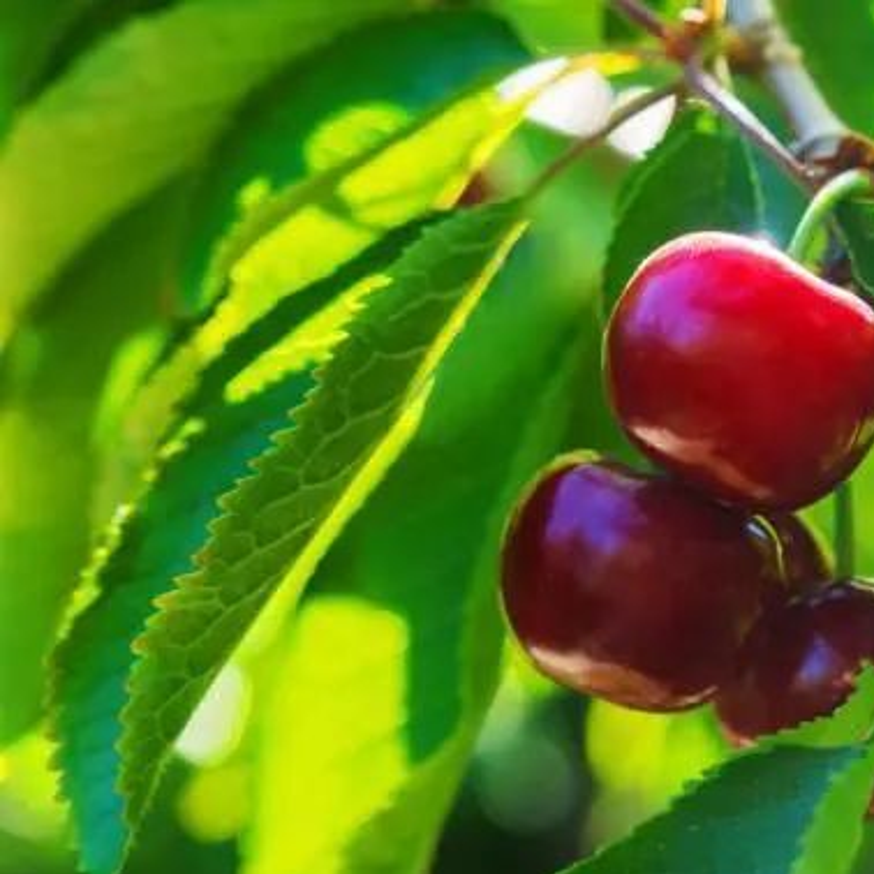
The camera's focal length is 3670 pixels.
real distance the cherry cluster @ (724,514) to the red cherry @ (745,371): 26 millimeters
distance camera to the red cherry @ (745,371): 308 millimeters
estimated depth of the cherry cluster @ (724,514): 331 millimeters
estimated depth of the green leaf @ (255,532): 311 millimeters
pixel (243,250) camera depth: 362 millimeters
